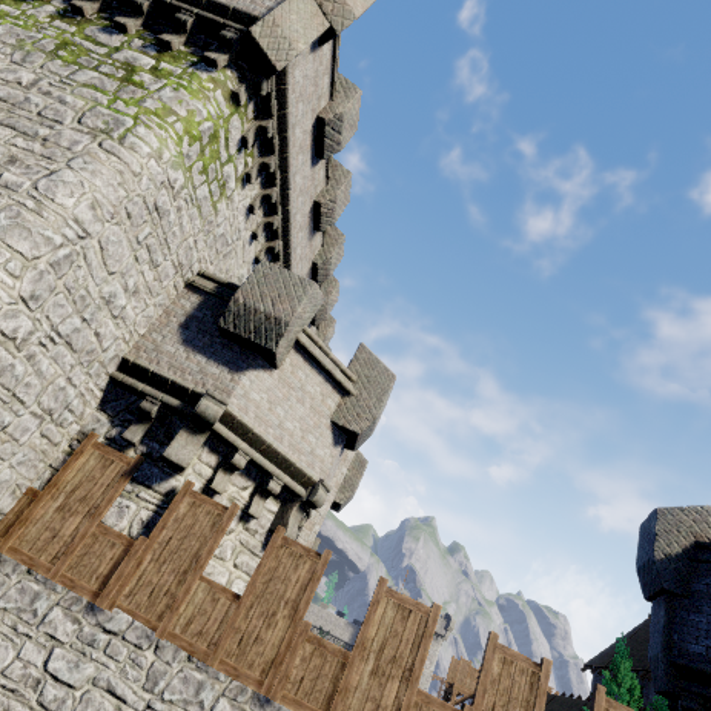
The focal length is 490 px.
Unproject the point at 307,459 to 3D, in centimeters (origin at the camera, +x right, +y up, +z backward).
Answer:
(-103, -225, -1130)

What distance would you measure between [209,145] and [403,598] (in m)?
9.08

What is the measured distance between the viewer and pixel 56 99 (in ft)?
27.1

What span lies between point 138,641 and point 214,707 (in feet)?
5.06

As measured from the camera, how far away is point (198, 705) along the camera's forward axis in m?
8.10

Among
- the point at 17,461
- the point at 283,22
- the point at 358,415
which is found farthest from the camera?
the point at 358,415

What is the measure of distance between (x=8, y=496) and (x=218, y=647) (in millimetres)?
4335

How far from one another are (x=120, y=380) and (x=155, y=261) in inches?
94.9

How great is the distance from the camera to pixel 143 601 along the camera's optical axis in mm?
8649

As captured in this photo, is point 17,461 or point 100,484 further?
point 100,484

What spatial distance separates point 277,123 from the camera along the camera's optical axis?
10922 millimetres

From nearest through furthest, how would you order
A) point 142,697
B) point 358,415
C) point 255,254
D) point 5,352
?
point 5,352, point 142,697, point 358,415, point 255,254

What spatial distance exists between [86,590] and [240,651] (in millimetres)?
2685

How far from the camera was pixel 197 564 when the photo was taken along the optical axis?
29.2 feet

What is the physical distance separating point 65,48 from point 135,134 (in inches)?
108

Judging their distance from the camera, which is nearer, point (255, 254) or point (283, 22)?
point (283, 22)

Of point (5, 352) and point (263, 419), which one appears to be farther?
point (263, 419)

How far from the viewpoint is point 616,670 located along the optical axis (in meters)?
30.1

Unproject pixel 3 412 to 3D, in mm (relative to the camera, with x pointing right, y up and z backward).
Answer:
(-5269, -794, -7862)

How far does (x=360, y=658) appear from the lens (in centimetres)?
848

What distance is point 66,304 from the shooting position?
797 centimetres

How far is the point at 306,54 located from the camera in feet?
34.3

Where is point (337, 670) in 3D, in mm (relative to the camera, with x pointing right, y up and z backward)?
(-262, -4966, -8415)
